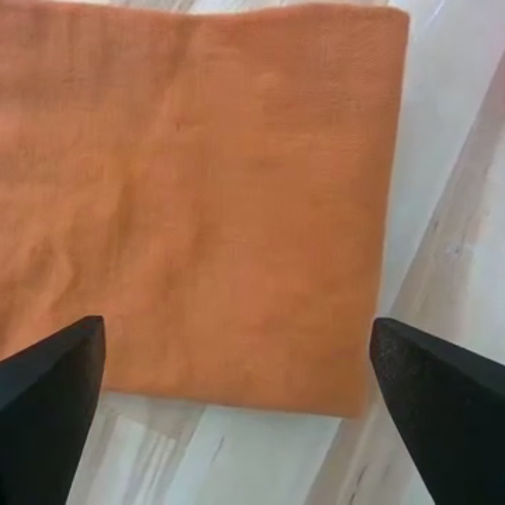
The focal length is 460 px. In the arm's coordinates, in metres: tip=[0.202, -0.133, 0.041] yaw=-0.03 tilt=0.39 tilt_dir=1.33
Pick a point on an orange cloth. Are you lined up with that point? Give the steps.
Orange cloth: pixel (70, 184)
Spot straight below the gripper: (222, 321)
Error right in the image ≈ -0.047 m
Error up in the image ≈ 0.044 m
Image right, in the arm's axes = (cos(yaw), sin(yaw)) = (cos(-0.03), sin(-0.03)) = (1.000, -0.030)
Image up, in the arm's axes = (-sin(yaw), cos(yaw)) = (0.030, 1.000)
Move = error right * image right + error up * image up = -0.047 * (1.000, -0.030) + 0.044 * (0.030, 1.000) = (-0.046, 0.045) m
Target = tip + move = (0.202, -0.133) + (-0.046, 0.045) = (0.156, -0.088) m
Distance to move = sqrt((-0.046)^2 + 0.045^2) = 0.064 m
Lined up (within 0.02 m)? 0.064 >= 0.02, so no
